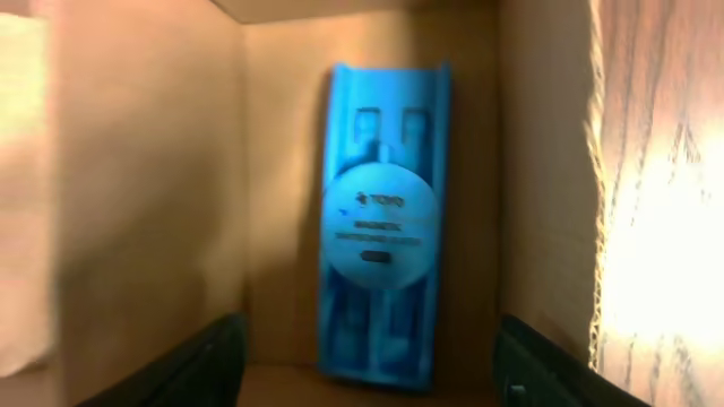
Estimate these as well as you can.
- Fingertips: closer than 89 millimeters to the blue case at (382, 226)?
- yes
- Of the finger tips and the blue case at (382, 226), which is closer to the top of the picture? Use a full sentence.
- The blue case at (382, 226) is nearer the top of the picture than the finger tips.
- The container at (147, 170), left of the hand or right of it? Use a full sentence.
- In the photo, the container at (147, 170) is found to the left of the gripper.
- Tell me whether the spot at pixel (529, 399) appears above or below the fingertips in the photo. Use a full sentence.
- The spot at pixel (529, 399) appears below the fingertips in the photo.
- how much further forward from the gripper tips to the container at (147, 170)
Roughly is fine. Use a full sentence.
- In the gripper's forward direction, the gap from the tips to the container at (147, 170) measures 0.06 meters.
